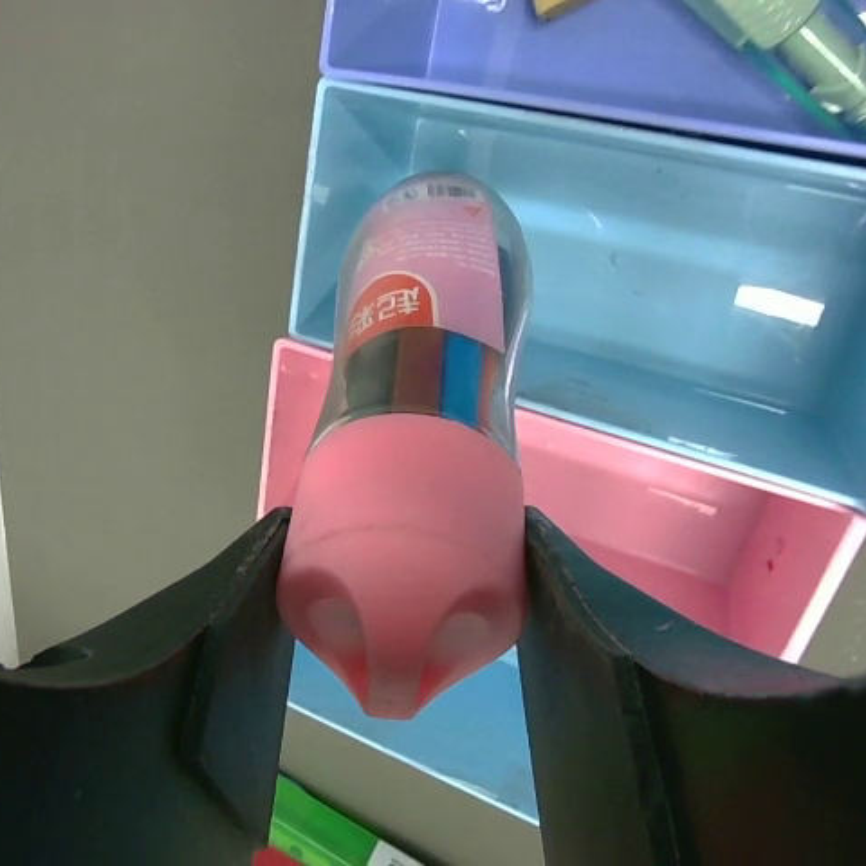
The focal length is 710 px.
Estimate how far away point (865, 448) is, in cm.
18.3
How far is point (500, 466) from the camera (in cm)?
12.1
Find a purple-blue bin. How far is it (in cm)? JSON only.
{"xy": [630, 62], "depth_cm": 21.7}
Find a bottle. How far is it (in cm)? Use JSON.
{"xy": [401, 572], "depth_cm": 10.3}
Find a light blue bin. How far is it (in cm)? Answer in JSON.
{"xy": [749, 311], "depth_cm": 22.8}
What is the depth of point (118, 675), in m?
0.065
